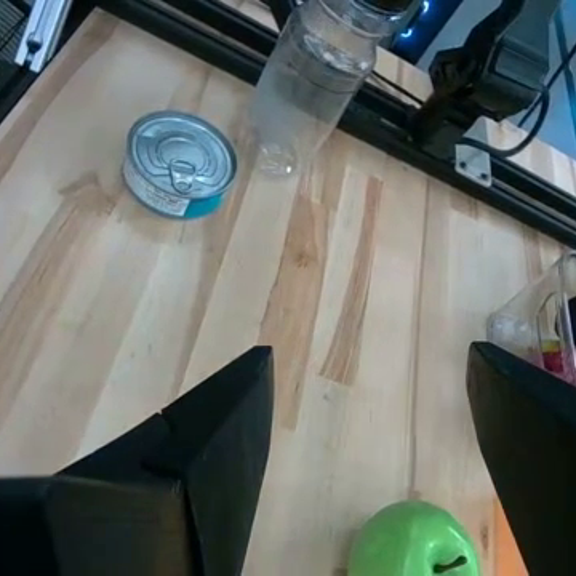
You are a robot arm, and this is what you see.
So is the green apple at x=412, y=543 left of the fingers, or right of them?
It's right for the green apple at x=412, y=543.
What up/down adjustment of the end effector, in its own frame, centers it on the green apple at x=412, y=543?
You'd move 19.5 centimetres down.
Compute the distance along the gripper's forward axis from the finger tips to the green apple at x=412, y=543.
I'd say 13.7 centimetres.
